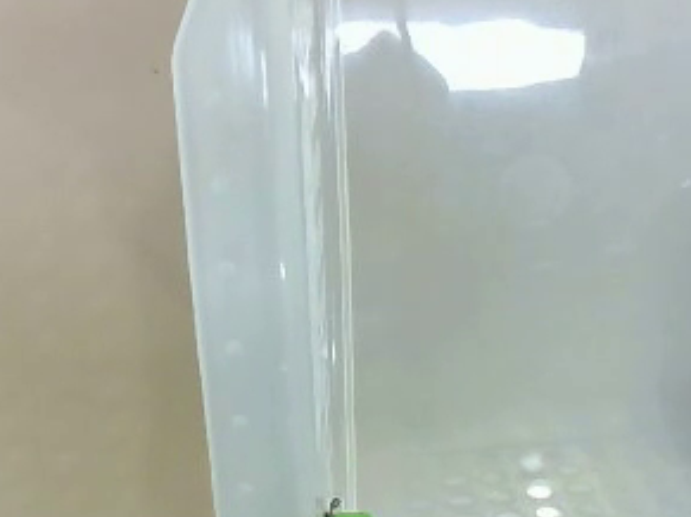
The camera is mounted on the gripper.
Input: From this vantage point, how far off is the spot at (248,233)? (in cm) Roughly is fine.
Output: That's 10 cm.
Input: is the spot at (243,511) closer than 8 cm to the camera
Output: nope
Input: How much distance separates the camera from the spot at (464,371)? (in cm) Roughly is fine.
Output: About 21 cm from the camera.
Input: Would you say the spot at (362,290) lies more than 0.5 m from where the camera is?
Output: nope
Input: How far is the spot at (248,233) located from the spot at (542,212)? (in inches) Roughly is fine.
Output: I'd say 5 in.
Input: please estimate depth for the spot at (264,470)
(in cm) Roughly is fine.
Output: Close to 11 cm.
